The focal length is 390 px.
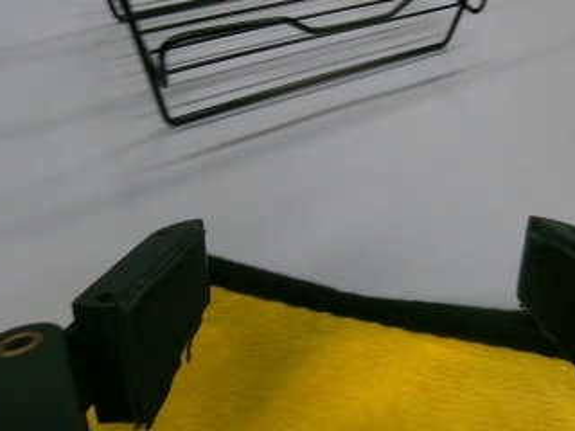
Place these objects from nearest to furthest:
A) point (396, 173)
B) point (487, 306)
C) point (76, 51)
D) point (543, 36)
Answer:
point (487, 306) → point (396, 173) → point (76, 51) → point (543, 36)

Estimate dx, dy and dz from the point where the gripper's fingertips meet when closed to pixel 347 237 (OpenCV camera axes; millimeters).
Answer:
(8, 3, 69)

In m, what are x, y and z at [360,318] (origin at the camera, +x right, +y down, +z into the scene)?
(0.030, 0.042, 0.156)

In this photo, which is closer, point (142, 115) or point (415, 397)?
point (415, 397)

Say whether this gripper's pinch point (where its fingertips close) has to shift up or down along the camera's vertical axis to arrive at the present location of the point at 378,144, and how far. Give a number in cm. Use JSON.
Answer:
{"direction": "up", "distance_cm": 4.7}

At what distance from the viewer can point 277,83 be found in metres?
0.24

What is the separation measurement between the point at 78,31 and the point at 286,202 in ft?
0.61

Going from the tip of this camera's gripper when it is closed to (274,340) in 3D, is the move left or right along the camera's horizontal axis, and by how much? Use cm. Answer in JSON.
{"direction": "left", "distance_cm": 2.5}

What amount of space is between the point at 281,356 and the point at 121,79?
0.606ft

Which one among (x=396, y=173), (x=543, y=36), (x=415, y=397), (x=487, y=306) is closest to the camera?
(x=415, y=397)

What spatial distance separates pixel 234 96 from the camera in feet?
0.76

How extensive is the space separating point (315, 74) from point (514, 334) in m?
0.18

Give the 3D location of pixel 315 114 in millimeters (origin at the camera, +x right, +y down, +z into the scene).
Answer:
(17, -59, 226)

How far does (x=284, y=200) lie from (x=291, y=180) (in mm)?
13

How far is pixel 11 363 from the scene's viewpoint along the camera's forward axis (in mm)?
60

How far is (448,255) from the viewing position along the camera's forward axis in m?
0.18

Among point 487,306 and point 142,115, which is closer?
point 487,306

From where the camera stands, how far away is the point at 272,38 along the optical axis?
0.26 m

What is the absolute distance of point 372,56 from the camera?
25.7cm

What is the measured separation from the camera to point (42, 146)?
207 mm

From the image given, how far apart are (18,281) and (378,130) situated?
185mm

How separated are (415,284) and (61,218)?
0.16 meters

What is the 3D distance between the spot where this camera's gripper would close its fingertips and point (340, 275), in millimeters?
62

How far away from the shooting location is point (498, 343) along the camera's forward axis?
0.15 metres

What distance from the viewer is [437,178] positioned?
20.2 centimetres

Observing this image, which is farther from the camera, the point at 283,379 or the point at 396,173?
the point at 396,173

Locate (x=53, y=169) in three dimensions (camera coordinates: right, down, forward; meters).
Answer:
(-0.113, -0.022, 0.199)
